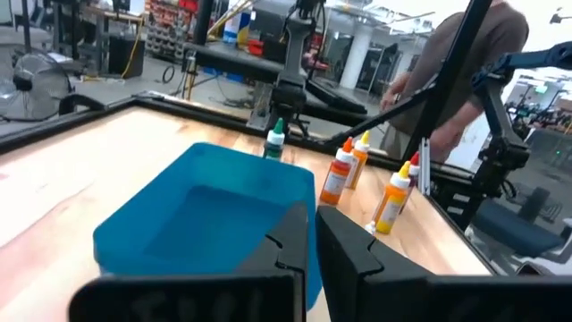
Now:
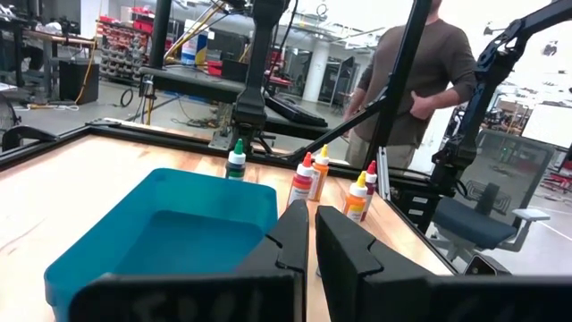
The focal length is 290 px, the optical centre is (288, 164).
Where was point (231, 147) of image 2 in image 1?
[269, 127]
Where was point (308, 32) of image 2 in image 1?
[351, 16]
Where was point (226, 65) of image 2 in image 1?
[266, 45]
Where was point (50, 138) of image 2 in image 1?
[100, 107]
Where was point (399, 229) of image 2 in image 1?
[437, 226]
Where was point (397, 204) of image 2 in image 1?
[437, 200]
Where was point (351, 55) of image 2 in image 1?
[395, 41]
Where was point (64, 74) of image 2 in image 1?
[114, 49]
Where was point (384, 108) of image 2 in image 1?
[432, 97]
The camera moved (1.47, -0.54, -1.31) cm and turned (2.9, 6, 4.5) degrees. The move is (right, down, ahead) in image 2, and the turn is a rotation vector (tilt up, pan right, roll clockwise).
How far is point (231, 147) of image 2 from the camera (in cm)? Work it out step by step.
Same point in image 1: (269, 127)
Lens distortion: small
Without the rotation = (269, 127) rotated by (-2.9, -6, -4.5) degrees = (236, 144)
Shift in x = 236 - 231 = 5 px, too small to triangulate
Estimated depth ≈ 81.8 cm
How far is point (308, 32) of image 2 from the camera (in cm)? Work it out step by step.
Same point in image 1: (351, 16)
Lens distortion: small
Without the rotation = (351, 16) rotated by (-2.9, -6, -4.5) degrees = (308, 33)
Shift in y = 33 - 32 = 1 px, too small to triangulate
Estimated depth ≈ 424.9 cm
